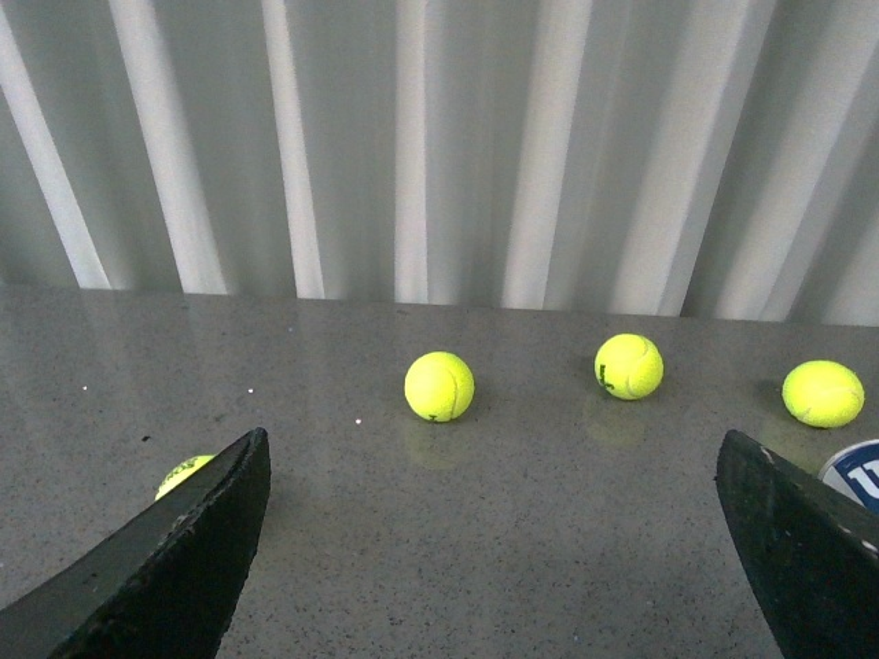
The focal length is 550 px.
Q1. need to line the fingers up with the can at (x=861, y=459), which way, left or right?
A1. Right.

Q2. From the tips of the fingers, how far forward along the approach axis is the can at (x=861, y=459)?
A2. Around 8.0 inches.

